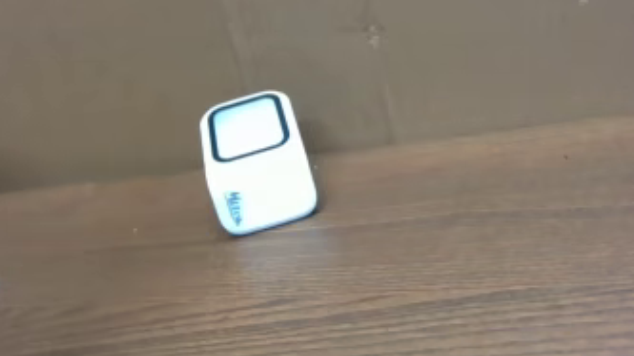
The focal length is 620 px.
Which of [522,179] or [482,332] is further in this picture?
[522,179]

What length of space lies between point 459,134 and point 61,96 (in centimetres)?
48.6

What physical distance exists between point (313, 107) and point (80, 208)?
30.0 cm

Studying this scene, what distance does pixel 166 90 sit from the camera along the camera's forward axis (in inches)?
28.00

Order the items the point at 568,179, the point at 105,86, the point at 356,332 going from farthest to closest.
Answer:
the point at 105,86 → the point at 568,179 → the point at 356,332

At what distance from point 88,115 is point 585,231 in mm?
592

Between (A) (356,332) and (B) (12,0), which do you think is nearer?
(A) (356,332)

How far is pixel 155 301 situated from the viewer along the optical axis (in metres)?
0.492

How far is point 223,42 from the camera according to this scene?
0.657m

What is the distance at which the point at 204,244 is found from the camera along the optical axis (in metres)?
0.559

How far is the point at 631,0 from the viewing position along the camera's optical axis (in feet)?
1.738

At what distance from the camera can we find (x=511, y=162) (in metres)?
0.550

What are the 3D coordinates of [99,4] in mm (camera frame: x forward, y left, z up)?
(681, 239, 191)

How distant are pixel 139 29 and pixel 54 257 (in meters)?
0.261

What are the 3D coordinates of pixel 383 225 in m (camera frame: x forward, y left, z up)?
(0.510, -0.055, -0.039)

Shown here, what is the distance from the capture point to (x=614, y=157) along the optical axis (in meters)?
0.514

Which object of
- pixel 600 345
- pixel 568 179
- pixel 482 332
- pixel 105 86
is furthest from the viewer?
pixel 105 86

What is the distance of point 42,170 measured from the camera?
84.5 cm

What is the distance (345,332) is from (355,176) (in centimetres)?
23.2

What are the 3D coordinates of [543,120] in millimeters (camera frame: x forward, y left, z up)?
(604, -223, 56)

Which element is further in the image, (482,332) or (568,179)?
(568,179)

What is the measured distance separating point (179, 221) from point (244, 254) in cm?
12.3

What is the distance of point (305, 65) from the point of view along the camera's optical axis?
64.2 cm
